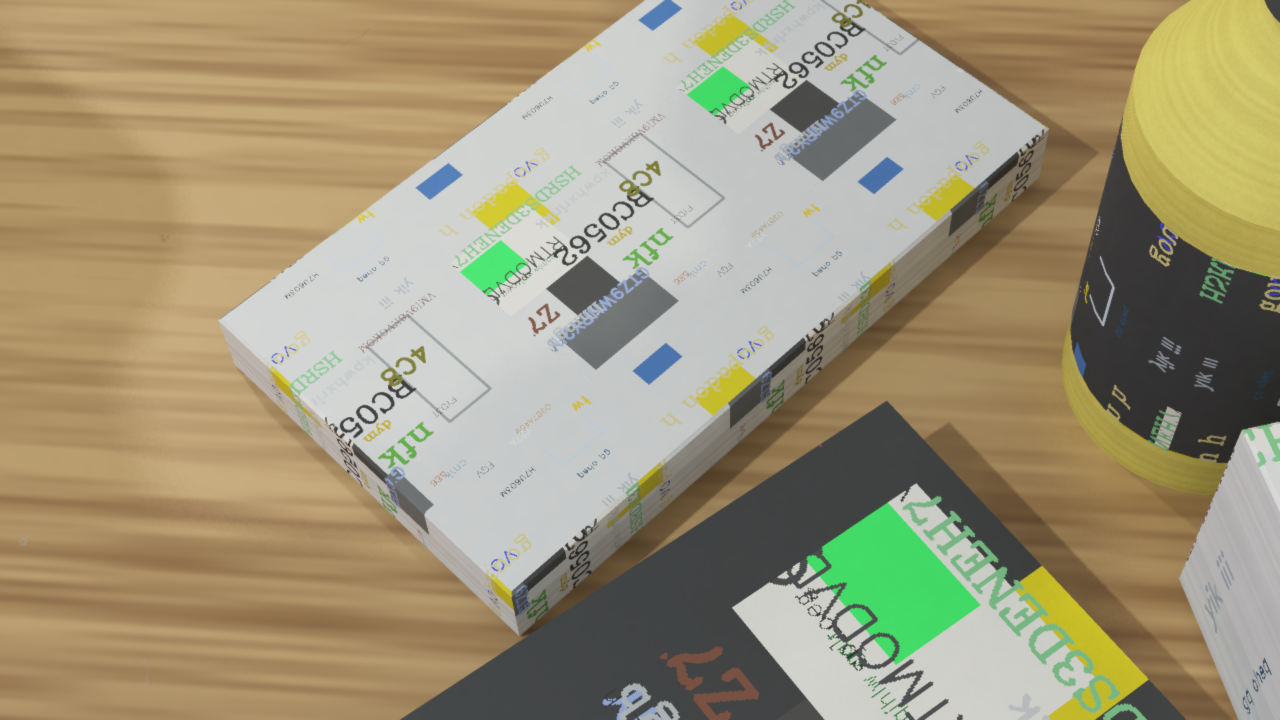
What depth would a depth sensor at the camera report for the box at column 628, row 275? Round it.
approximately 19 in
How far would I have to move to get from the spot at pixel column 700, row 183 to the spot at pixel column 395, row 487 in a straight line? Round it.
approximately 4 in
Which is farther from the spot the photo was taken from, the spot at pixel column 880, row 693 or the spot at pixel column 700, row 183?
the spot at pixel column 700, row 183
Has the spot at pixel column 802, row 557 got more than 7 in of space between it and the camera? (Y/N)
Y
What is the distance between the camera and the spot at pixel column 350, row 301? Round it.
approximately 19 in
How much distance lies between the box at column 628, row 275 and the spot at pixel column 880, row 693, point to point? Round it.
approximately 5 in
